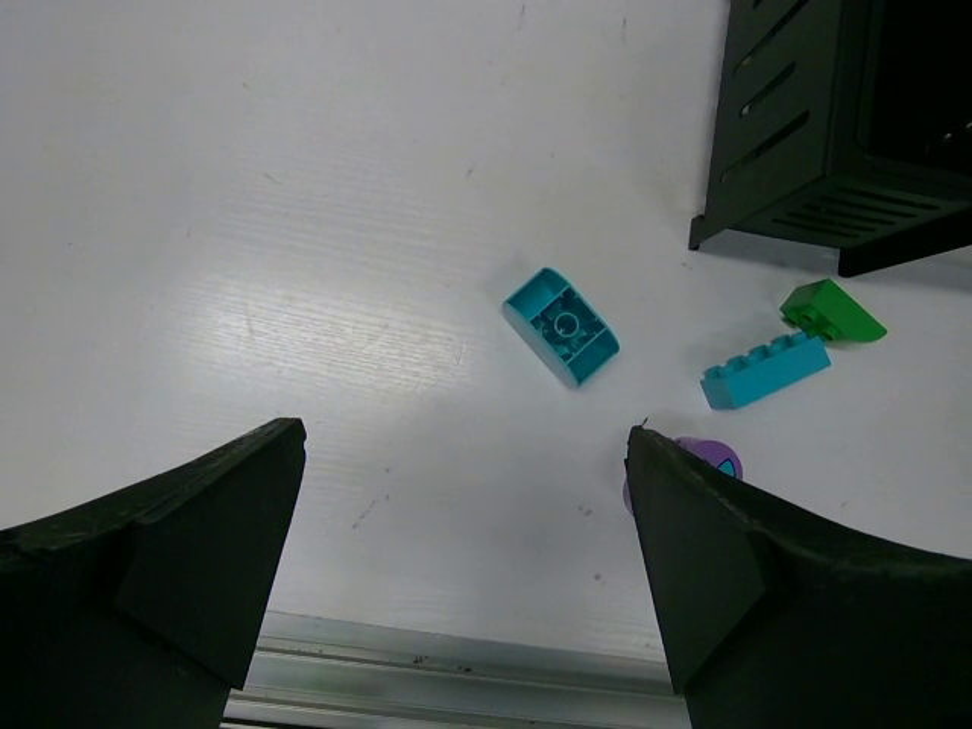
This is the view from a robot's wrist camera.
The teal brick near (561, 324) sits 0.19 m from the gripper's fingertips.
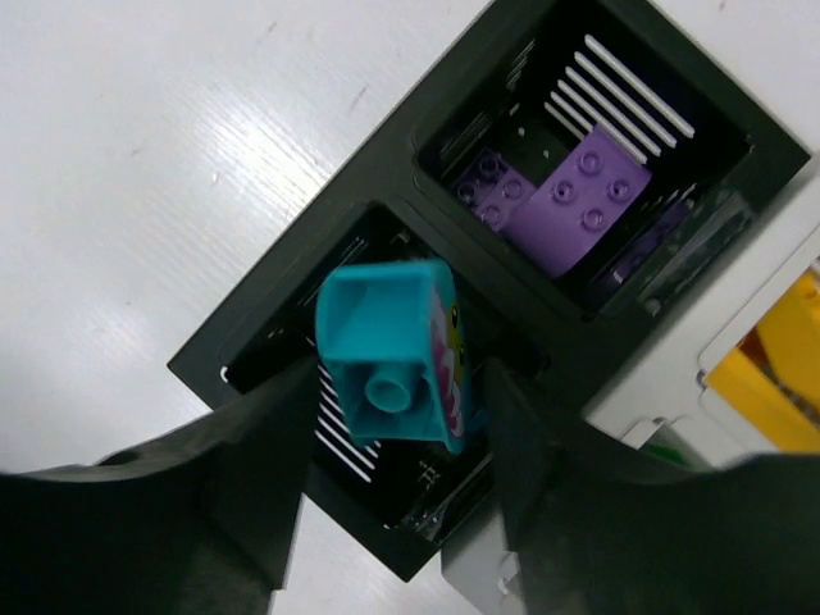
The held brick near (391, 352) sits 0.02 m from the gripper's fingertips.
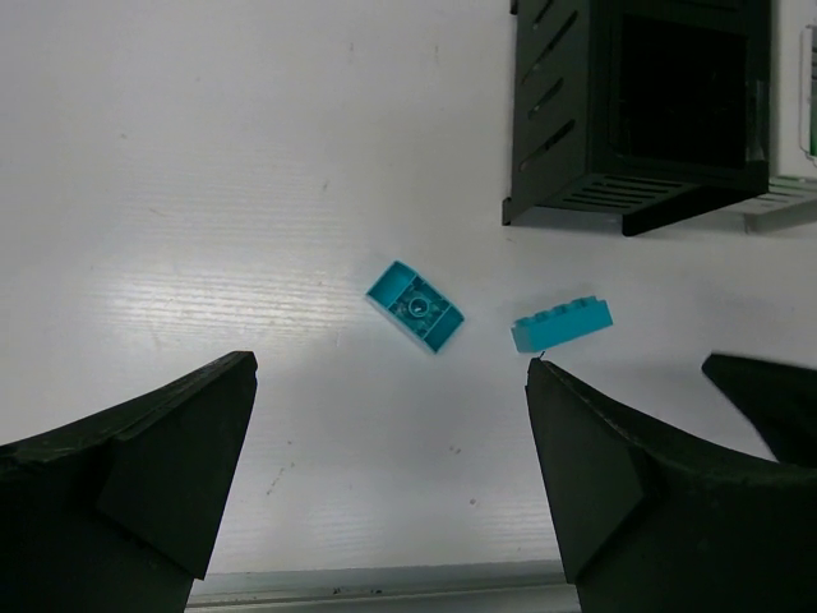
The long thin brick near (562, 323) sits 0.23 m from the gripper's fingertips.
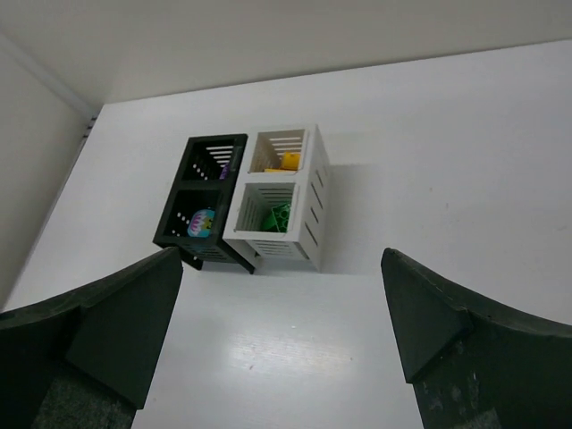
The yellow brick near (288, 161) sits 0.41 m from the gripper's fingertips.
